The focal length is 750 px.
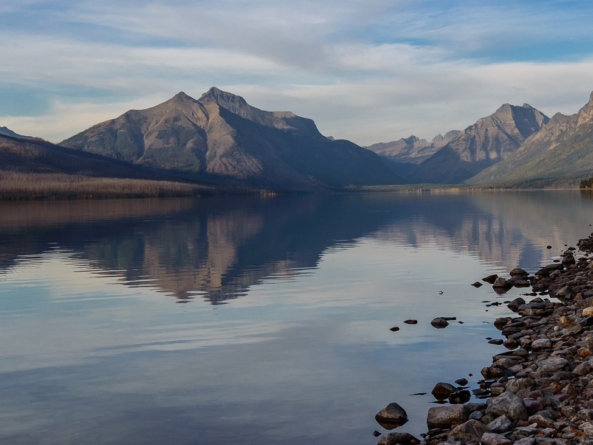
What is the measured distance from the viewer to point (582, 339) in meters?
22.1

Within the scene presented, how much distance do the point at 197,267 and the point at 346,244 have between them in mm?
23030

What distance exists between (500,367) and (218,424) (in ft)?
27.1

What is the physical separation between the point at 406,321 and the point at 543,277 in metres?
13.9

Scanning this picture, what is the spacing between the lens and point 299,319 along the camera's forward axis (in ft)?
100.0

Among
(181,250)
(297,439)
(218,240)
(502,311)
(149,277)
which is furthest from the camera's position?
(218,240)

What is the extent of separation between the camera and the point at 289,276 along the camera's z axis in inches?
1828

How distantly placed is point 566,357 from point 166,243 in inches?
2269

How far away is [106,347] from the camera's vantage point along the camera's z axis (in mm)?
24962

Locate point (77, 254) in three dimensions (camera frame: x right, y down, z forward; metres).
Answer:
(-18.10, 2.60, 60.86)

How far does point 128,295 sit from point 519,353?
21.3 m

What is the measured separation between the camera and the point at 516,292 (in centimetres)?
3700

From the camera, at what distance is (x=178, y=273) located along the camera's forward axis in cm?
4814

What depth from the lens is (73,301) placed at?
3526 cm

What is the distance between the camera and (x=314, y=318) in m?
30.7

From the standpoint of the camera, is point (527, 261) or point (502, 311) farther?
point (527, 261)

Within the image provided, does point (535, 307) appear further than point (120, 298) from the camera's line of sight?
No

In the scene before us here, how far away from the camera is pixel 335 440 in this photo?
15689 millimetres

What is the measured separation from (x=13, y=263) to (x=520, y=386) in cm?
4314

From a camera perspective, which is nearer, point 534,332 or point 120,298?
point 534,332

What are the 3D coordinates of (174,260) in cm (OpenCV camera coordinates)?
(-938, 291, 5681)

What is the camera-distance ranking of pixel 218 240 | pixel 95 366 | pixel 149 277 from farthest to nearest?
pixel 218 240 → pixel 149 277 → pixel 95 366

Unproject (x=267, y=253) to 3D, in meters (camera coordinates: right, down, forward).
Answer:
(-2.49, 2.59, 63.21)
